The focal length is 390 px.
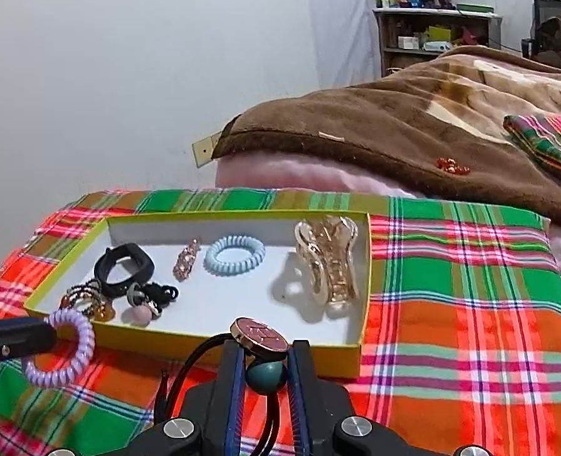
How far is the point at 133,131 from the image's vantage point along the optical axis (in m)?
1.11

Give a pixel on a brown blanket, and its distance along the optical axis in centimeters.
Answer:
(516, 105), 75.8 centimeters

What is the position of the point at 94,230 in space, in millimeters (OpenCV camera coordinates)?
(-196, 0, 377)

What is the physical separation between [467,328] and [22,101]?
41.33 inches

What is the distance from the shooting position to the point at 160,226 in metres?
0.38

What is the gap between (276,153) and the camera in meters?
0.58

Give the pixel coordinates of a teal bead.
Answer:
[266, 376]

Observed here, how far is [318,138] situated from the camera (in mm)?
544

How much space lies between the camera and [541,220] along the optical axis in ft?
1.15

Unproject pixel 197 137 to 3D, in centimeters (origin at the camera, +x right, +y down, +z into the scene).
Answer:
(-28.7, -32.2, 131.2)

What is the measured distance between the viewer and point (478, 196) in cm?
44.8

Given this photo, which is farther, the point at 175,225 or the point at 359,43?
the point at 359,43

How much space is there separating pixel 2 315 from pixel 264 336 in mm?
339

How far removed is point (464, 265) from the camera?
301mm

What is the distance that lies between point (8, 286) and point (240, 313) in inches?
11.30

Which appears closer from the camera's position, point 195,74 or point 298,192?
point 298,192

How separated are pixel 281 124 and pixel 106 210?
29.7 cm

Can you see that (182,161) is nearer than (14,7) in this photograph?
No

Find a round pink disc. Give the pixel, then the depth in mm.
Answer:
[259, 335], 124 mm

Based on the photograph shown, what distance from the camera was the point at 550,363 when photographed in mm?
202
